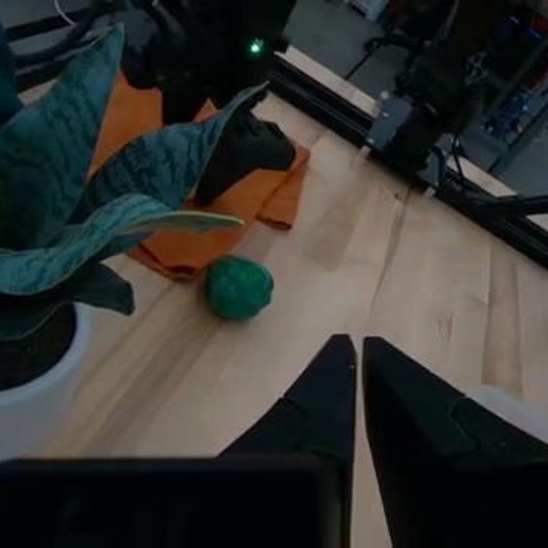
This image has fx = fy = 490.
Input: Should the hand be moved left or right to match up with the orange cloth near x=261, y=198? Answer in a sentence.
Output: To grasp the orange cloth, the jaws have to slide left.
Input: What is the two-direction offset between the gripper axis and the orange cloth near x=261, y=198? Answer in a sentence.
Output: In gripper coordinates, pointing the fingers straight at the orange cloth near x=261, y=198 calls for a shift of 2.6 in to the left and 1.5 in down.
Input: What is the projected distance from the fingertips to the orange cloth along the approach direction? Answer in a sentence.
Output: The axial distance from the jaws to the orange cloth is 15.9 in.
